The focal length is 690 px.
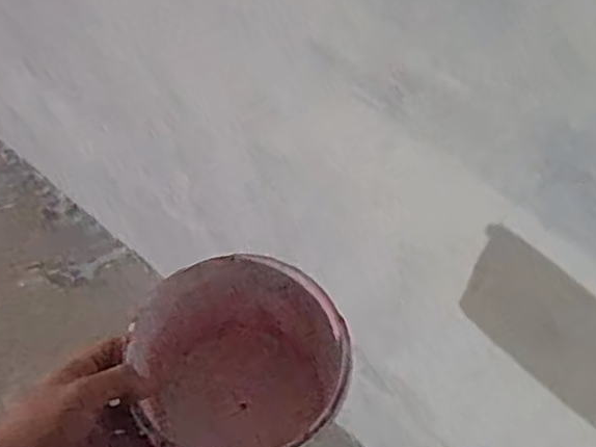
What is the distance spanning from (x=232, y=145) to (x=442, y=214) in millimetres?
545

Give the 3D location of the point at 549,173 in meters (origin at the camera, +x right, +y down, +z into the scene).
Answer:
(0.194, -0.039, 0.522)

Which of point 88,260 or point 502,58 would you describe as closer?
point 502,58

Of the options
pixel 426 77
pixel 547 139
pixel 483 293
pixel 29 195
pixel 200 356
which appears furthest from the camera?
pixel 29 195

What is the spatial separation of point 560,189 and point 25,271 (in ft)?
6.11

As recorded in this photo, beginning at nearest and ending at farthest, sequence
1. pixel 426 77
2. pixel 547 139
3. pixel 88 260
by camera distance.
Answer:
pixel 547 139, pixel 426 77, pixel 88 260

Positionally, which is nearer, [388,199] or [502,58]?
[502,58]

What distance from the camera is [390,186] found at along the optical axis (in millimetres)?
731

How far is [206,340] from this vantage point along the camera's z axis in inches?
26.05

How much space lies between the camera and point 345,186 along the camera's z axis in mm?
786

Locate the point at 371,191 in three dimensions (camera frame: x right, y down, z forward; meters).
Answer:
(0.082, -0.035, 0.762)

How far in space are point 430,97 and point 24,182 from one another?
1.96 metres

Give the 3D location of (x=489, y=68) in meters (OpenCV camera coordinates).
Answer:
(0.146, -0.118, 0.520)

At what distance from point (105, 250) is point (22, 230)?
348 millimetres

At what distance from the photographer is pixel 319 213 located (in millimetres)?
838

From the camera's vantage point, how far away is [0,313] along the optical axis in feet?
6.67

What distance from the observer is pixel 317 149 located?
764mm

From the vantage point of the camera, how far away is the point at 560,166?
51.1 cm

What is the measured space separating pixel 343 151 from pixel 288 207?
5.60 inches

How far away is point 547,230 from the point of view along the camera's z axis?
0.56 metres

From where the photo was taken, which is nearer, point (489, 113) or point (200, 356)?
point (489, 113)

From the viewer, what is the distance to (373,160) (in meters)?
0.72

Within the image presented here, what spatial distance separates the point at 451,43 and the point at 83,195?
1780mm
